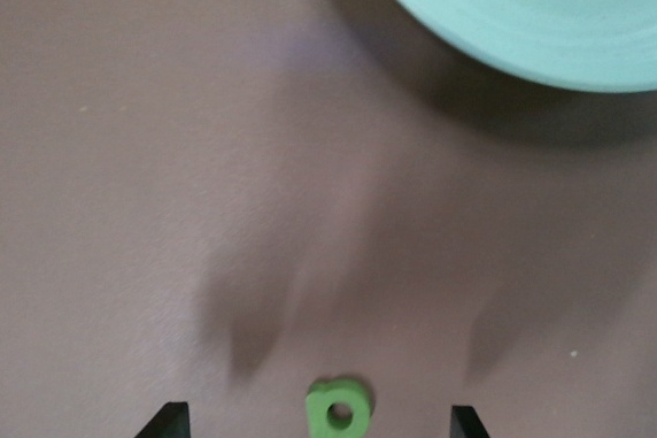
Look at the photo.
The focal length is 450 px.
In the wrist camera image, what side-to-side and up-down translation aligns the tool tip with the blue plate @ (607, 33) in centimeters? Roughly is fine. 10cm to the right and 13cm up.
